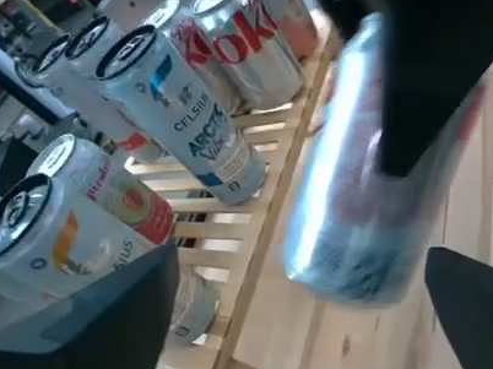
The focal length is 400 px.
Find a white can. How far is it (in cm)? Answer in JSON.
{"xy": [74, 161], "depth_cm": 30.6}
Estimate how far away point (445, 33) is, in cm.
12.5
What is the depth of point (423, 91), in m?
0.134
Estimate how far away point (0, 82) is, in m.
2.962
